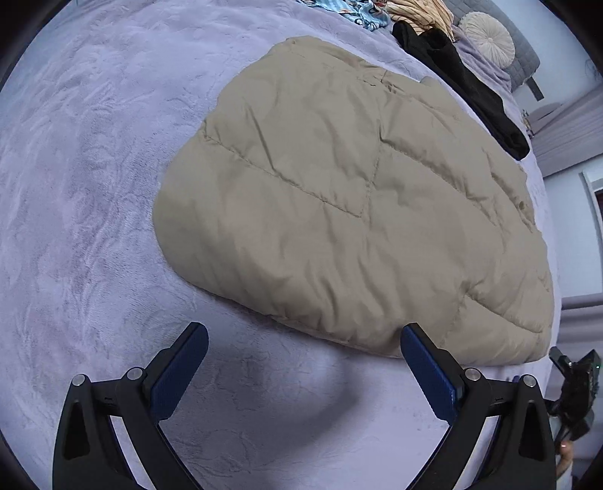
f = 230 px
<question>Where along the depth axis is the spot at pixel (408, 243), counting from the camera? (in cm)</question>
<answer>about 12.1cm</answer>
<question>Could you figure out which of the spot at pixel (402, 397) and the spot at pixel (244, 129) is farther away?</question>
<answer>the spot at pixel (402, 397)</answer>
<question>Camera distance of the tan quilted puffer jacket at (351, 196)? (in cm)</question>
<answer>about 12.1cm</answer>
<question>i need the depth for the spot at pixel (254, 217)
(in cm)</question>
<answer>about 10.6cm</answer>
